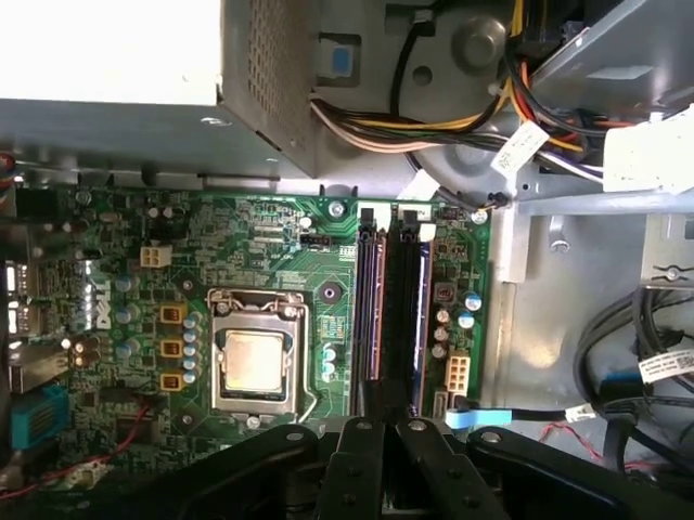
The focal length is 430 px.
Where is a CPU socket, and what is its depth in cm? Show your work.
Location: (258, 325)
Edge pixels: (252, 414), (259, 291)
Apparent span = √((259 − 252)² + (414 − 291)²) = 123 px
Actual span ≈ 6.7 cm
Distance = focal length × actual span ÷ apparent span = 430 × 6.7 ÷ 123 = 23.4 cm
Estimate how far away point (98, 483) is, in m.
0.230
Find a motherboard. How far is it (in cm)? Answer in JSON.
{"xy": [189, 322], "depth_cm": 22.0}
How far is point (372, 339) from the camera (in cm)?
21.5
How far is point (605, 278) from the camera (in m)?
0.235
